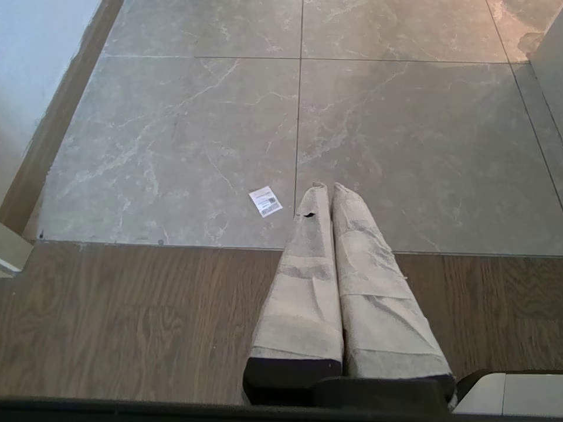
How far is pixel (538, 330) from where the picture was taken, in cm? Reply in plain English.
Close to 71.6 cm.

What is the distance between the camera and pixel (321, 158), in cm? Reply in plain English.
It's 94.0 cm away.

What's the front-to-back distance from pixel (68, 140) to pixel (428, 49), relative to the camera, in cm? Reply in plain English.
Something like 16.0 cm.

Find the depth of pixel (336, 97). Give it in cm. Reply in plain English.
104.9 cm from the camera.

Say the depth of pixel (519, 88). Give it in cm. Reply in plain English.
Close to 104.7 cm.

